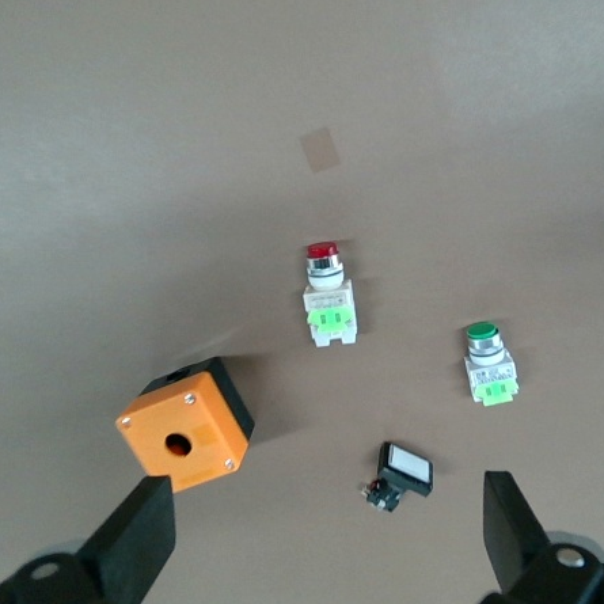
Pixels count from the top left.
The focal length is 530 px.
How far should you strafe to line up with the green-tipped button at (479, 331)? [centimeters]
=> 10.2 cm to the right, approximately.
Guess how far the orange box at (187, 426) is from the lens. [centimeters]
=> It's 40.4 cm away.
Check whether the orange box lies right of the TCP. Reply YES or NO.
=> NO.
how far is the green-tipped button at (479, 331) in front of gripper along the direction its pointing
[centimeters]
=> About 26.3 cm, forward only.
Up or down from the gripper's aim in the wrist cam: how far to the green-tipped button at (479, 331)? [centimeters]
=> Move 0.3 cm up.
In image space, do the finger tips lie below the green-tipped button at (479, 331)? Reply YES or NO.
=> YES.
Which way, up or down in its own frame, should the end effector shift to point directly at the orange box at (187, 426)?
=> You'd move down.
